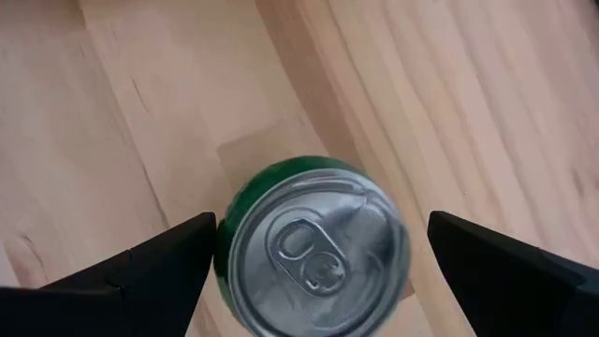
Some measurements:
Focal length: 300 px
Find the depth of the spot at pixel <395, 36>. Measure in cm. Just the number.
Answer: 23.0
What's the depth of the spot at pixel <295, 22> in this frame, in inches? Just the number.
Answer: 8.6
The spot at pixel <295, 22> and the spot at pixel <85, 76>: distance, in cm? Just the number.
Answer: 14.4
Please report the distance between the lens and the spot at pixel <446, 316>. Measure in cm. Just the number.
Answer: 22.3
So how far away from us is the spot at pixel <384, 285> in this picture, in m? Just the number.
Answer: 0.096
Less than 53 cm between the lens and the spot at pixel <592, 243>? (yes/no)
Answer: Yes
